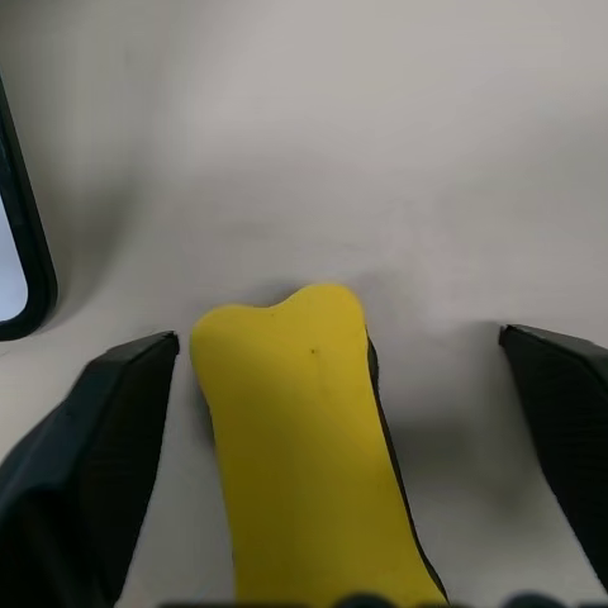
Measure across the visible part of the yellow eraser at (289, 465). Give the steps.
True span ≈ 3.1 cm
Edges: (222, 482), (391, 442)
Apparent span = √((391 − 222)² + (482 − 442)²) = 174 px
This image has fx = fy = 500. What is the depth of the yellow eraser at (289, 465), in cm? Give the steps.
Depth = focal length × true span ÷ apparent span = 500 × 3.1 ÷ 174 = 8.9 cm
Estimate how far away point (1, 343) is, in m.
0.11
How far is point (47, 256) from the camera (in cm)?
9.9
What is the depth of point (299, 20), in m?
0.11
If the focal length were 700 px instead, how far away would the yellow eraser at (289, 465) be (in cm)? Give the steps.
Depth = focal length × true span ÷ apparent span = 700 × 3.1 ÷ 174 = 12.5 cm
